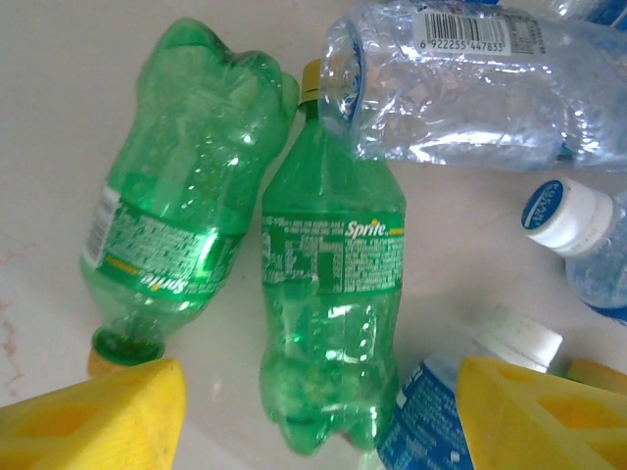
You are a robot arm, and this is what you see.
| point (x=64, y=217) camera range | 7.7 inches |
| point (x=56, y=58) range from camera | 7.5 inches |
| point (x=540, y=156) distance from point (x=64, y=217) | 8.6 inches |
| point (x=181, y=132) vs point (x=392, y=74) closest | Point (x=392, y=74) |
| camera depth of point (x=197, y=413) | 8.1 inches |
